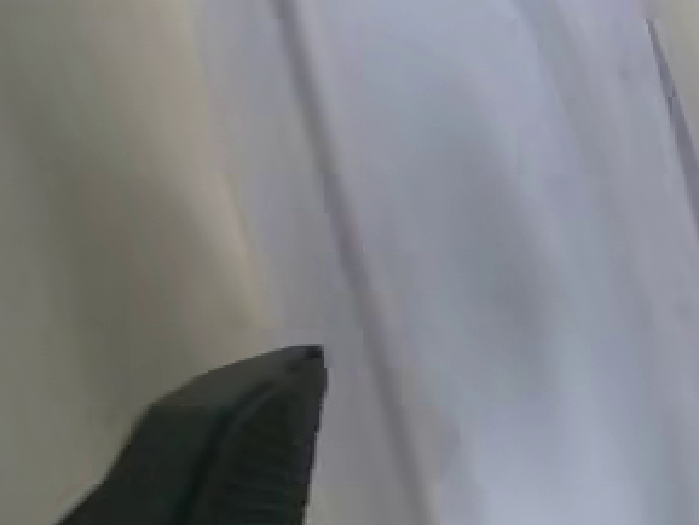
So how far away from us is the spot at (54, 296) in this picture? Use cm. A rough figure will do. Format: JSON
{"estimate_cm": 13}
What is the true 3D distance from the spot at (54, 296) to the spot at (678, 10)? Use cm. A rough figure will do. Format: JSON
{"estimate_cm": 19}
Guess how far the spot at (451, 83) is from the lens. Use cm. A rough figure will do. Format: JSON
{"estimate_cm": 15}
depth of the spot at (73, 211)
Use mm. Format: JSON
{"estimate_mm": 136}
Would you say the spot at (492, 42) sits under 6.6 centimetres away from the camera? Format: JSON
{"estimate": false}
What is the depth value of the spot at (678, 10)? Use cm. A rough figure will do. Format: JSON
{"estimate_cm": 25}
